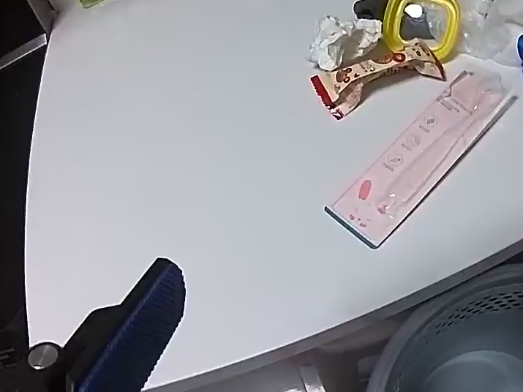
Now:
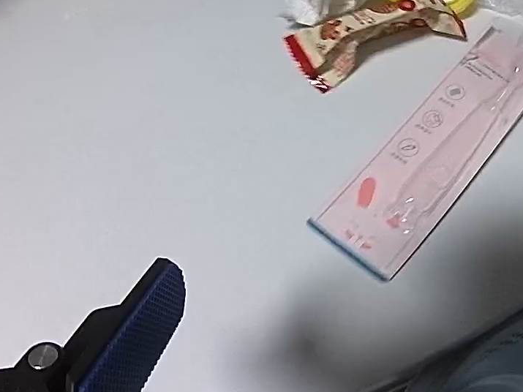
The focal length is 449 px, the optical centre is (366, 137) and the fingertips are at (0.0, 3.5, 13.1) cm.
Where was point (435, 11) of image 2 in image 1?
[420, 61]
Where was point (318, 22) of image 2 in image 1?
[335, 68]
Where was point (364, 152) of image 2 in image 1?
[364, 162]
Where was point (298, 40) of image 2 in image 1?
[321, 80]
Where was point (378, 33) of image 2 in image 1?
[379, 75]
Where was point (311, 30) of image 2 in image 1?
[330, 74]
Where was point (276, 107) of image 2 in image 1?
[298, 129]
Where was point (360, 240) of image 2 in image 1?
[359, 221]
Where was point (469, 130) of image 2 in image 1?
[437, 149]
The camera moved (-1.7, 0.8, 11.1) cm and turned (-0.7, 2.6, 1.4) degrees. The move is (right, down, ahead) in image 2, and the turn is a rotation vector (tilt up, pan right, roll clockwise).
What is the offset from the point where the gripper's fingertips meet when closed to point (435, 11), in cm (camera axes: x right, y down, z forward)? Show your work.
In image 1: (420, 61)
Lens distortion: small
With the camera's turn undone = (420, 61) rotated by (0.7, -2.6, -1.4) degrees = (398, 55)
Shift in y = 55 - 11 = 44 px
Pixels from centre = 55 - 137 = -82 px
Depth = (focal length * move down - pixels from centre * move ahead) / shift = (449 * 0.8 - (-82) * 11.1) / 44 = (359.2 - (-910.2)) / 44 = 1269.4 / 44 = 28.9 cm
Right of the camera: about 4.6 cm
Down from the camera: about -8.4 cm
Offset = (right, down, depth) - fingertips = (4.6, -8.4, 28.9) - (0.0, 3.5, 13.1) = (4.6, -11.9, 15.8) cm
Between the fingers? no
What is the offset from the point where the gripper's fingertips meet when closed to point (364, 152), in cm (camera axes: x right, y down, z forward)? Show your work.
In image 1: (364, 162)
Lens distortion: small
With the camera's turn undone = (364, 162) rotated by (0.7, -2.6, -1.4) degrees = (344, 157)
Shift in x = 344 - 364 = -20 px
Pixels from centre = 344 - 366 = -22 px
Depth = (focal length * move right - pixels from centre * move ahead) / shift = (449 * (-1.7) - (-22) * 11.1) / (-20) = (-763.3 - (-244.2)) / (-20) = -519.1 / (-20) = 26.0 cm
Right of the camera = (x - centre x) * depth / focal length = (364 - 366) * 26.0 / 449 = -0.1 cm
Down from the camera = (y - centre y) * depth / focal length = (152 - 137) * 26.0 / 449 = 0.9 cm
Offset = (right, down, depth) - fingertips = (-0.1, 0.9, 26.0) - (0.0, 3.5, 13.1) = (-0.1, -2.6, 12.9) cm
Between the fingers? no
